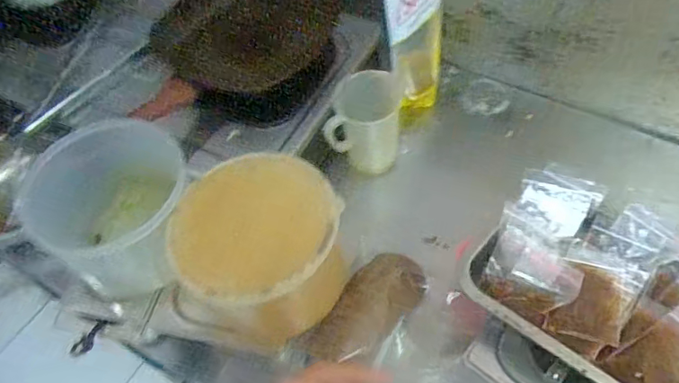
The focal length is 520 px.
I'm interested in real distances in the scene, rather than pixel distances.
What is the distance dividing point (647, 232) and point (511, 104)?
36.6 centimetres

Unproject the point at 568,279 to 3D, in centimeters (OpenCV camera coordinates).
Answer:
(24.1, 9.2, 54.7)

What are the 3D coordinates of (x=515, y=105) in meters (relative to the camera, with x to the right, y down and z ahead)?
(0.291, -0.142, 0.866)

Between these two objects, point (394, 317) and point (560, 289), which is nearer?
point (560, 289)

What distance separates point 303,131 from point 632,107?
1.613 ft

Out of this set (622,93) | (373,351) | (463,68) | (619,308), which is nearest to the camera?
(619,308)

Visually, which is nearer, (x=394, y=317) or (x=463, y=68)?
(x=394, y=317)

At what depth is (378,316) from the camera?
643mm

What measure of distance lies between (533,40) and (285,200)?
19.55 inches

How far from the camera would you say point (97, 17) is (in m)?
0.923

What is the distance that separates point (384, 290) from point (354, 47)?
15.07 inches

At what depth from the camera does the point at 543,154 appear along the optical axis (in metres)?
0.878

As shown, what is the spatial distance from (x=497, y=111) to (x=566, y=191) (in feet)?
1.017

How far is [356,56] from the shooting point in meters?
0.788

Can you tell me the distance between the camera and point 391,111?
773 millimetres

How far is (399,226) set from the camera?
37.79 inches

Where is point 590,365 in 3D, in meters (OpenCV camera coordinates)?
(0.238, 0.165, 0.495)

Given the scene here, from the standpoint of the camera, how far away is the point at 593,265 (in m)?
0.552

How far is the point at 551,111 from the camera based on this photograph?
0.850 metres

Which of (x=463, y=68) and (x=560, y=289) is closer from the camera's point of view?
(x=560, y=289)

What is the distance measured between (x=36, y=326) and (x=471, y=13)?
1.486m

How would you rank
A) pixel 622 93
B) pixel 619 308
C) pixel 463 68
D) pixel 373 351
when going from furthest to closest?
pixel 463 68 > pixel 622 93 > pixel 373 351 > pixel 619 308

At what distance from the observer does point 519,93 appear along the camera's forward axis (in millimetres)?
856
